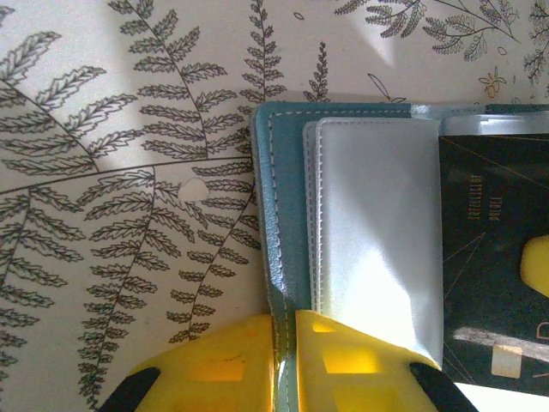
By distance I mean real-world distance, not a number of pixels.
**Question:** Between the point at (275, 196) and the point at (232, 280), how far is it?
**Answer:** I get 2.5 cm.

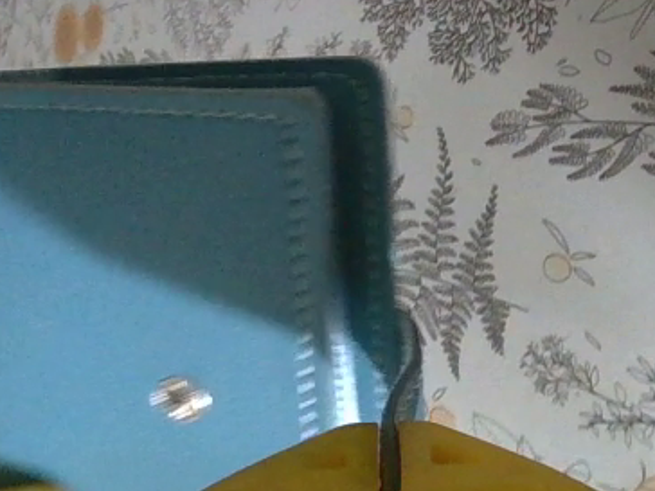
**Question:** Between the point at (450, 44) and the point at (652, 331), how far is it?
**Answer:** I get 10.4 cm.

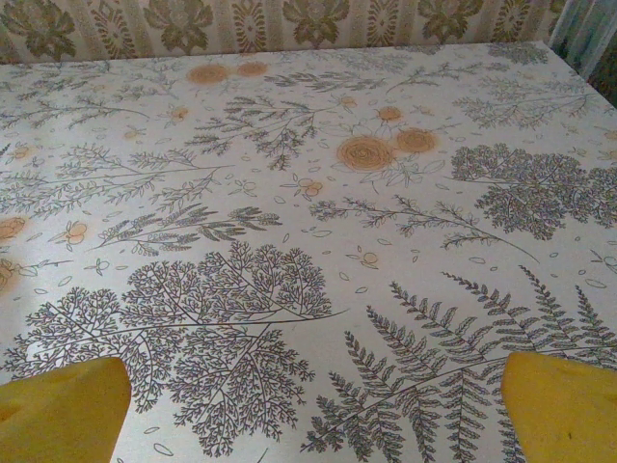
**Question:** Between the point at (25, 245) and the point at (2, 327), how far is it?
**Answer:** I get 5.4 cm.

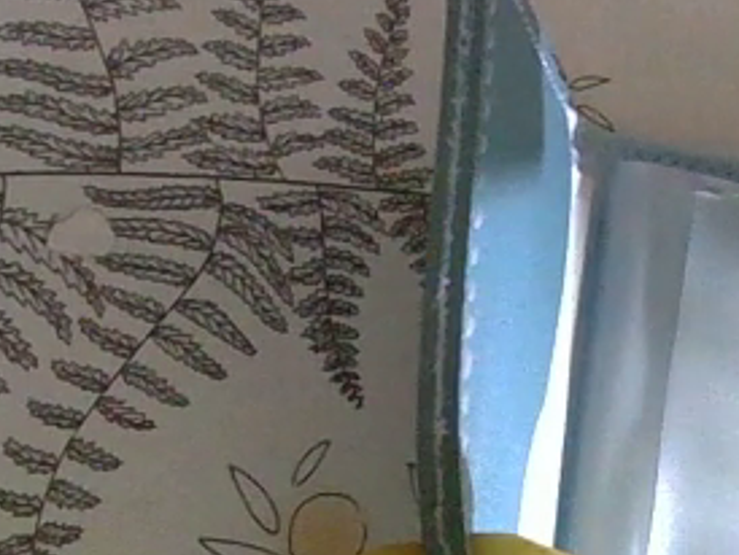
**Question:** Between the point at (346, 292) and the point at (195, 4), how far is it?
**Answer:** I get 4.2 cm.

